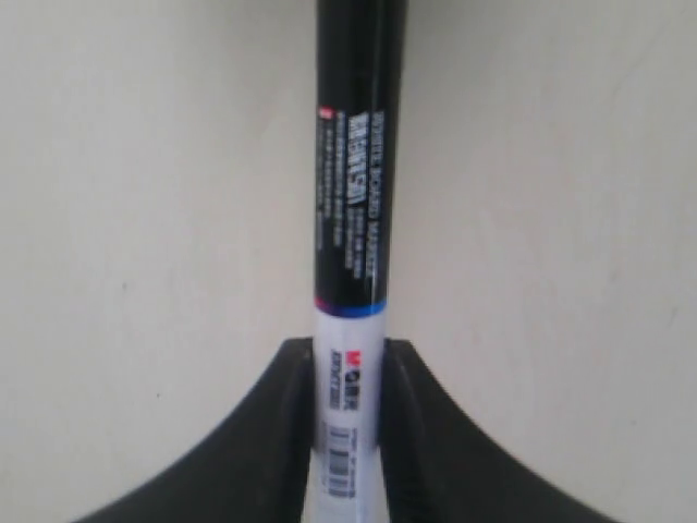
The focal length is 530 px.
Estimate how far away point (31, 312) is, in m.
0.177
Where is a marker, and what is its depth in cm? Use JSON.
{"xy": [359, 32], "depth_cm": 7.8}
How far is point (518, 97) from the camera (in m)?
0.114
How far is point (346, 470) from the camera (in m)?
0.106
